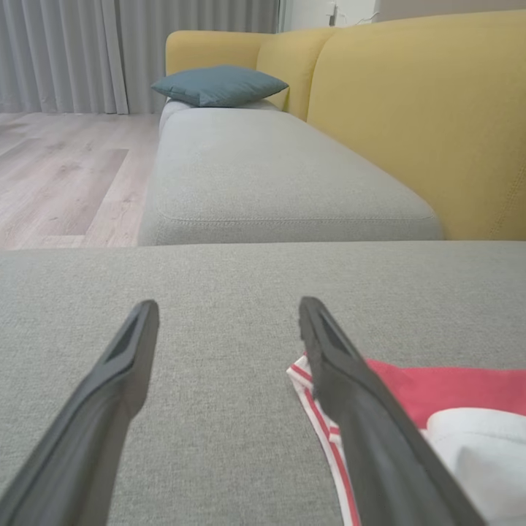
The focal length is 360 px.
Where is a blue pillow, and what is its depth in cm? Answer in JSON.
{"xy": [219, 85], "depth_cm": 154.0}
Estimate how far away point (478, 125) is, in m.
0.62
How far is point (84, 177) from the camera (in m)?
1.78
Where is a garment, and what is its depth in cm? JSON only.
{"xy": [489, 380], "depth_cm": 23.3}
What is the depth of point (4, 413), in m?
0.23
